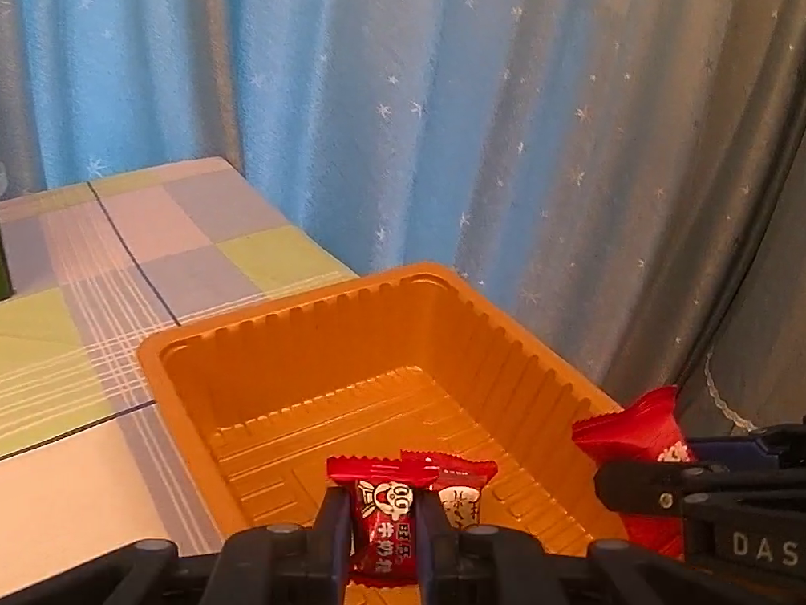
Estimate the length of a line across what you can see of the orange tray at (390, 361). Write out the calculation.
Real size: about 23.4 cm
Opposite edges: (151, 390), (591, 414)
Apparent size = sqrt((591 - 151)^2 + (414 - 390)^2) = 441 px
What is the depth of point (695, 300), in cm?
113.1
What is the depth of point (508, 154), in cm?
90.4
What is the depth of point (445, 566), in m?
0.100
